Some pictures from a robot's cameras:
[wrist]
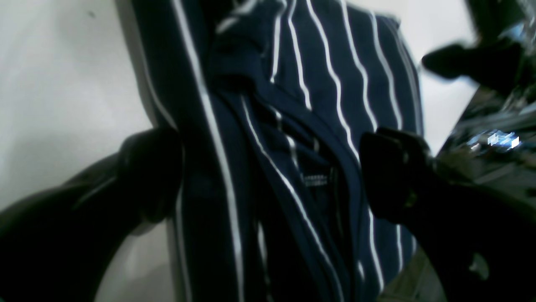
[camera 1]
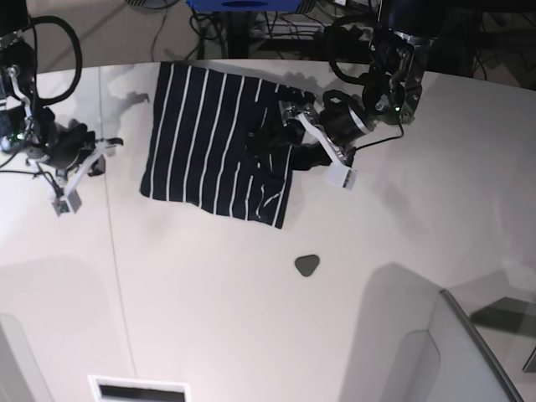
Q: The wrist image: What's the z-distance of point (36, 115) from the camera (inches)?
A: approx. 3.6 inches
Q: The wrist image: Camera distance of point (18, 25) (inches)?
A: approx. 3.6 inches
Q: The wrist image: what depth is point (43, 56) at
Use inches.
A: approx. 3.8 inches
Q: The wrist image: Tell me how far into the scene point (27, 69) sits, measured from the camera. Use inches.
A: approx. 3.6 inches
